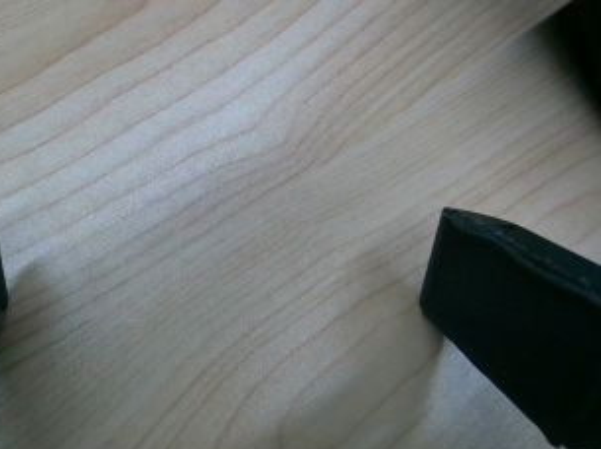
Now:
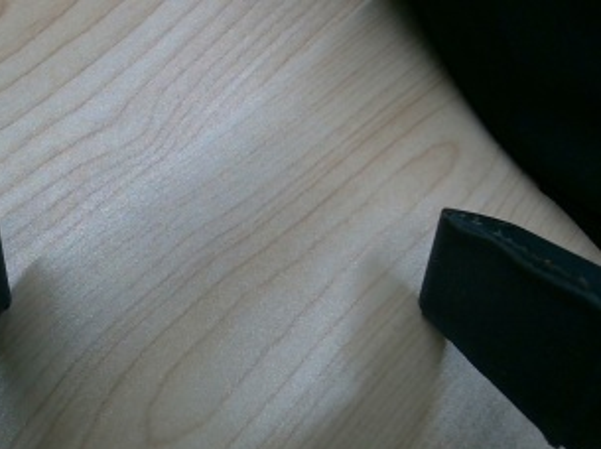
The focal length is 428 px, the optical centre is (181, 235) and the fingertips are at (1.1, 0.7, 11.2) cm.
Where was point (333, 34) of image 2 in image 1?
[482, 64]
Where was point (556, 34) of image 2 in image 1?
out of view
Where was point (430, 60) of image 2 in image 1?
[585, 102]
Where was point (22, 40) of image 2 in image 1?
[165, 33]
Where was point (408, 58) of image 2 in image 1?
[561, 97]
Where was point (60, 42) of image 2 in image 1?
[202, 39]
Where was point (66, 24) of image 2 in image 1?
[207, 23]
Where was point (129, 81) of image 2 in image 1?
[271, 87]
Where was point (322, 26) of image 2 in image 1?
[469, 54]
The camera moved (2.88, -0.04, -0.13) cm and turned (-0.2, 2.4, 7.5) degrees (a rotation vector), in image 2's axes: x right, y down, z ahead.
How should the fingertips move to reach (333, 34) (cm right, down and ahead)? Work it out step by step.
In image 1: (482, 64)
Lens distortion: small
Without the rotation = (482, 64) rotated by (0.2, -2.4, -7.5) degrees = (432, 31)
Shift in x = 432 - 333 = 99 px
Pixels from centre = 432 - 181 = 251 px
Depth = (focal length × move right - pixels from centre × move ahead) / shift = (428 × 2.88 - 251 × (-0.13)) / 99 = (1232.64 - (-32.63)) / 99 = 1265.27 / 99 = 12.8 cm
Right of the camera = (x - centre x) × depth / focal length = (333 - 181) × 12.8 / 428 = 4.5 cm
Down from the camera = (y - centre y) × depth / focal length = (34 - 235) × 12.8 / 428 = -6.0 cm
From the fingertips = (right, down, depth) - fingertips = (4.5, -6.0, 12.8) - (1.1, 0.7, 11.2) = (3.4, -6.7, 1.6) cm
Would the fingertips close on that exact spot? no
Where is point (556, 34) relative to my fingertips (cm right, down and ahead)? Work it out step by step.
In image 1: out of view, so can't triangulate
Estimated depth ≈ 9.6 cm
Right of the camera = (x - centre x) × depth / focal length = (556 - 181) × 9.6 / 428 = 8.4 cm
Down from the camera = (y - centre y) × depth / focal length = (34 - 235) × 9.6 / 428 = -4.5 cm
From the fingertips = (right, down, depth) - fingertips = (8.4, -4.5, 9.6) - (1.1, 0.7, 11.2) = (7.3, -5.2, -1.6) cm
Would the fingertips close on that exact spot? no
